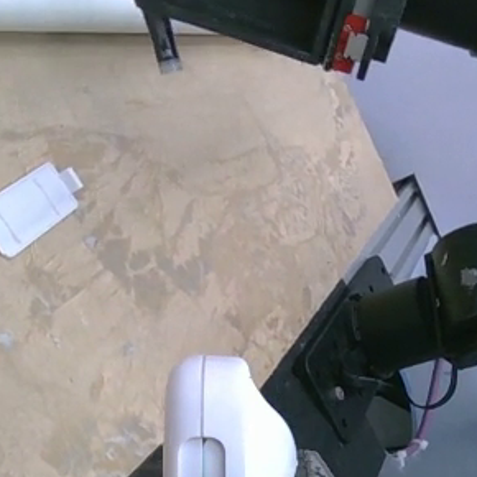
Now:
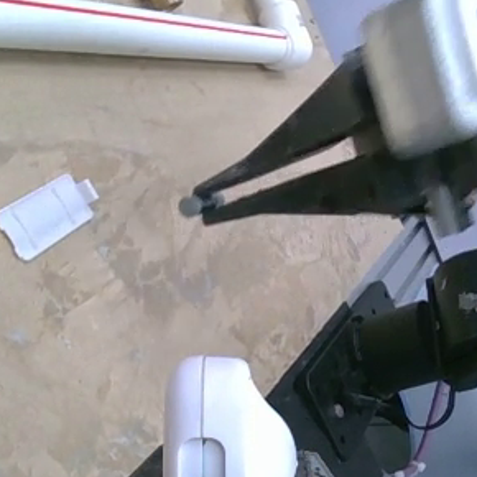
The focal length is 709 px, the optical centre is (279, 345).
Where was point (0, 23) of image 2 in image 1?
out of view
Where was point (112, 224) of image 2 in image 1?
[99, 213]
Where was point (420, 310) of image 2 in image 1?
[419, 286]
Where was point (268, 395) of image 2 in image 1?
[267, 384]
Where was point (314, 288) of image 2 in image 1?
[310, 268]
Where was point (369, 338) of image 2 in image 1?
[367, 316]
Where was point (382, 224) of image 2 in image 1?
[377, 196]
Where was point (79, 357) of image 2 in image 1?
[70, 355]
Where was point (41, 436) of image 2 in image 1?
[34, 441]
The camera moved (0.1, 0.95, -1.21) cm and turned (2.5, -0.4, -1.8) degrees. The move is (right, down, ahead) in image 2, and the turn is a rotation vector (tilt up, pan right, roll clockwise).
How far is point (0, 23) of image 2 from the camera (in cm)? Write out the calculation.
In image 1: out of view, so can't triangulate
Depth by eye ≈ 29.9 cm
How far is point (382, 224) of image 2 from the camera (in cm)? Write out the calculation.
In image 1: (377, 196)
Lens distortion: small
Corrected for the turn = (377, 196) rotated by (-2.5, 0.4, 1.8) degrees = (385, 231)
Parallax in y = 231 - 224 = 7 px, too small to triangulate
Depth by eye ≈ 69.8 cm
